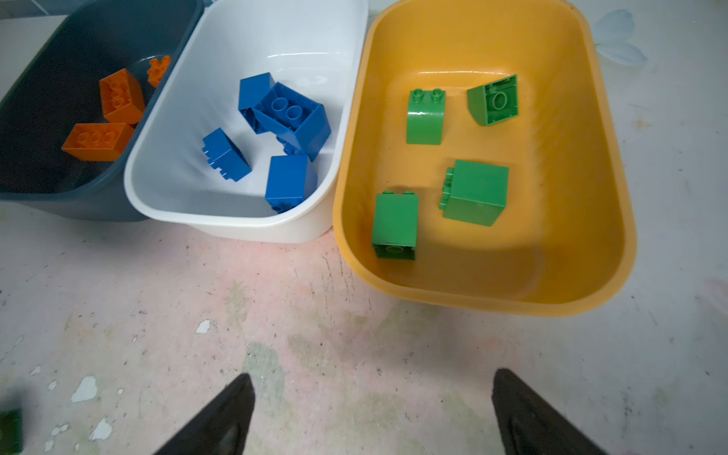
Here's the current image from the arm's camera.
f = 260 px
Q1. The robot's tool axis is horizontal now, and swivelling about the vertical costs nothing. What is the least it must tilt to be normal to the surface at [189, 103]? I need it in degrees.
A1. 9

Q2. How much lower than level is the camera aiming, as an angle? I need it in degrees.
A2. 65

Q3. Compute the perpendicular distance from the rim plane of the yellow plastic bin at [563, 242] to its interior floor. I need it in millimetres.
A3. 65

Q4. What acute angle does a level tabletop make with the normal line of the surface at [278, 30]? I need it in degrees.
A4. 9

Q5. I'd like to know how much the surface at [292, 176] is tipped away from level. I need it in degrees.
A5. 4

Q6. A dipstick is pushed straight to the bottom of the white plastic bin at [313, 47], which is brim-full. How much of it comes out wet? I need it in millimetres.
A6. 64

